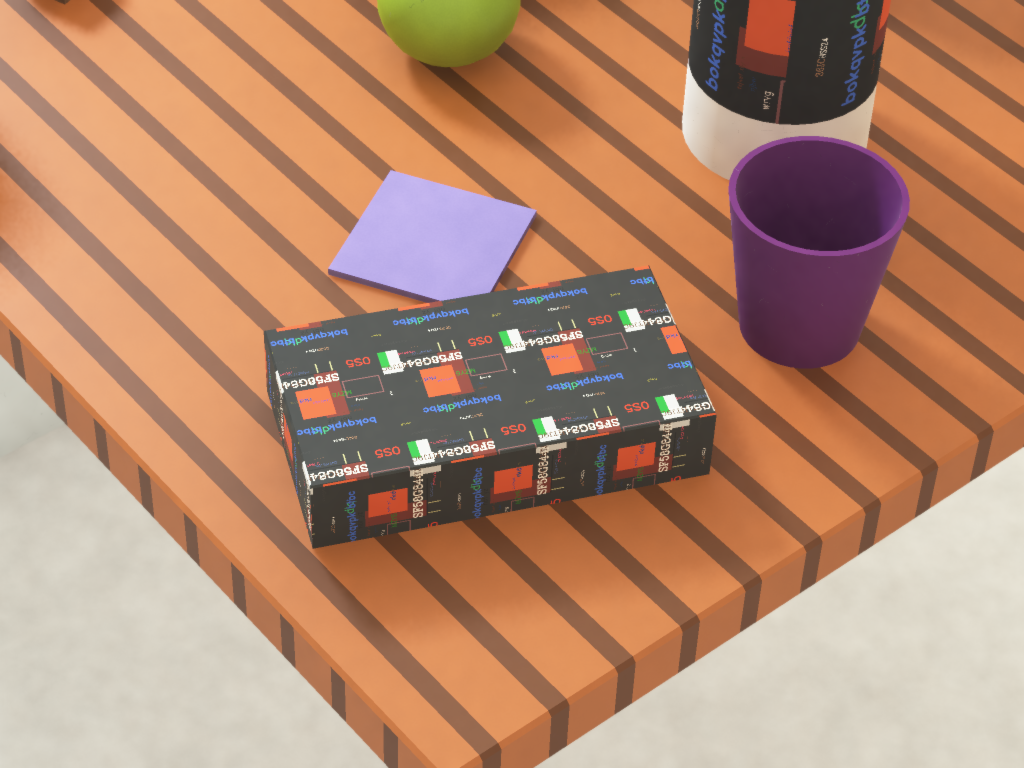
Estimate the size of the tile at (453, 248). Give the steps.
True span ≈ 7.2 cm
Edge pixels: (357, 222), (508, 263)
Span in the image = √((508 - 357)² + (263 - 222)²) = 156 px
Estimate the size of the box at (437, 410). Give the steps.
True span ≈ 17.1 cm
Edge pixels: (282, 440), (693, 363)
Span in the image = √((693 - 282)² + (440 - 363)²) = 418 px
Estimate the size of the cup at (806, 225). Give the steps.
True span ≈ 9.7 cm
Edge pixels: (757, 352), (840, 140)
Span in the image = √((840 - 757)² + (352 - 140)²) = 228 px
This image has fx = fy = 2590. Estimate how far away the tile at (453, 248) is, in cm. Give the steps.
Depth = focal length · true span / span in the image = 2590 · 7.2 / 156 = 119.5 cm
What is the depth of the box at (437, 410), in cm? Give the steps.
Depth = focal length · true span / span in the image = 2590 · 17.1 / 418 = 106.0 cm
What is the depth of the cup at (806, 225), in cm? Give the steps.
Depth = focal length · true span / span in the image = 2590 · 9.7 / 228 = 110.2 cm
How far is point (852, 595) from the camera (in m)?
2.223
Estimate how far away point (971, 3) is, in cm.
129.8
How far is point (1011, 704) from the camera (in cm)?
214.6
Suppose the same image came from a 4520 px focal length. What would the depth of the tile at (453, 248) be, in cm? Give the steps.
Depth = focal length · true span / span in the image = 4520 · 7.2 / 156 = 208.6 cm
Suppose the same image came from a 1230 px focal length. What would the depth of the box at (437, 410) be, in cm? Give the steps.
Depth = focal length · true span / span in the image = 1230 · 17.1 / 418 = 50.3 cm
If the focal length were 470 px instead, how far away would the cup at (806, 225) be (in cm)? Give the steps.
Depth = focal length · true span / span in the image = 470 · 9.7 / 228 = 20.0 cm
